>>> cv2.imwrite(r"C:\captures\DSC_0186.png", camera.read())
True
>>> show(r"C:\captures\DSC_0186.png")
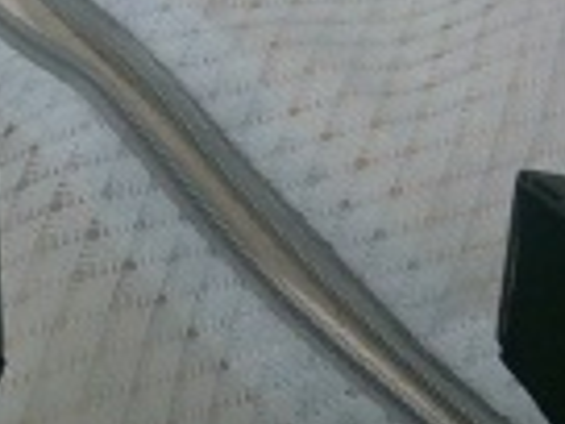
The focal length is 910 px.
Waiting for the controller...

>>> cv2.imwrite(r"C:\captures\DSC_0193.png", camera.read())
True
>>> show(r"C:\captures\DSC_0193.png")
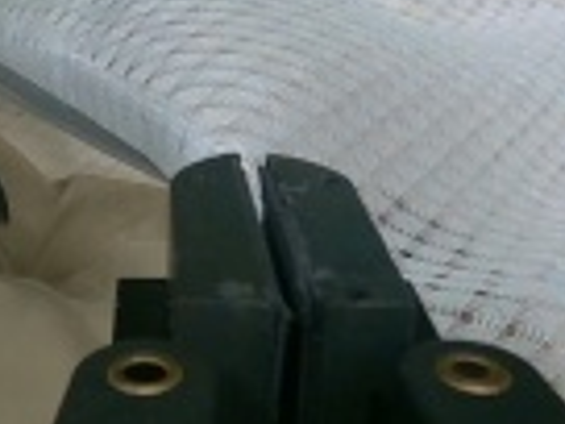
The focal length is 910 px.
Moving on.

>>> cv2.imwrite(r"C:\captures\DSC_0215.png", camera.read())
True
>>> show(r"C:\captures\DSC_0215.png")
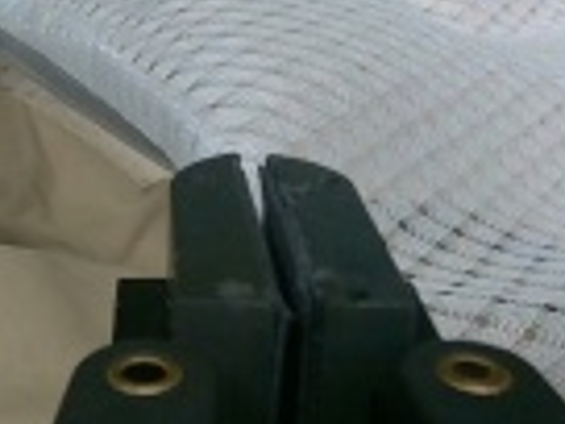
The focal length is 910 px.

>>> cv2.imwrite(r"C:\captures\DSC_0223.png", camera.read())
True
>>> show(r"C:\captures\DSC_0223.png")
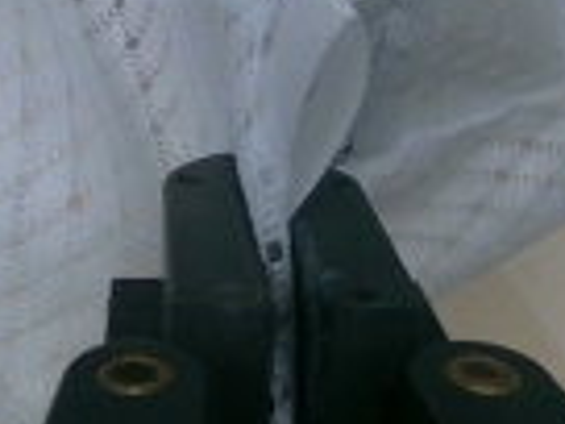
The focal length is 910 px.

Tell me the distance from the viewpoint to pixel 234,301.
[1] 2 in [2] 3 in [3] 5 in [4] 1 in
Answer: 2
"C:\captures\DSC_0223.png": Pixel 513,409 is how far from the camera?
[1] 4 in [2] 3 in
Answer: 2
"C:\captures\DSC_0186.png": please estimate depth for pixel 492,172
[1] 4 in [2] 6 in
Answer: 2
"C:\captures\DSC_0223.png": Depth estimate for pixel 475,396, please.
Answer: 3 in.
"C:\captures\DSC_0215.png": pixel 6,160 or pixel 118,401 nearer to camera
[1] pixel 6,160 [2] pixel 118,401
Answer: 2
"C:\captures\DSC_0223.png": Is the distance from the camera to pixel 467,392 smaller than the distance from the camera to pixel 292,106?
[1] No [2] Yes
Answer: 2
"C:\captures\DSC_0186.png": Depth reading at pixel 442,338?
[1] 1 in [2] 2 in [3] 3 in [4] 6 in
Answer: 4
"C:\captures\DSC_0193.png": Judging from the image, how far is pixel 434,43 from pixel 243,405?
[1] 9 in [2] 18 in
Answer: 1
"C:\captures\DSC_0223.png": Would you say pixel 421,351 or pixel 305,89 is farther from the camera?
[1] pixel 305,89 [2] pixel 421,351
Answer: 1
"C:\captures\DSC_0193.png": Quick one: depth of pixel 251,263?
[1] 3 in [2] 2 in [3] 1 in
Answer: 1
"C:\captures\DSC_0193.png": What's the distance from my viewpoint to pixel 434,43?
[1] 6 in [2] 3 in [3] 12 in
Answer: 3
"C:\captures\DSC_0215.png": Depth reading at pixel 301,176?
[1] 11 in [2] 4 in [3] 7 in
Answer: 2
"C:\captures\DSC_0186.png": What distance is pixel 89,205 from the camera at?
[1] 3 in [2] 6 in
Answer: 2
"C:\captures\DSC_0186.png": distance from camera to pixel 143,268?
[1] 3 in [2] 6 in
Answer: 2
